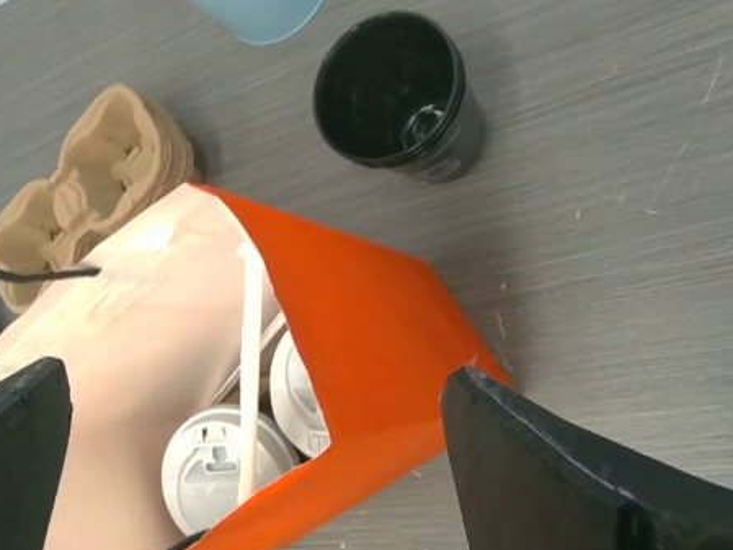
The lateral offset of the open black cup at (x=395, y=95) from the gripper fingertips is eighty-seven millimetres to the right.
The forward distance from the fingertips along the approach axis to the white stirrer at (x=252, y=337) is ninety millimetres.
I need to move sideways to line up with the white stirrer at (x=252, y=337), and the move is three millimetres to the left.
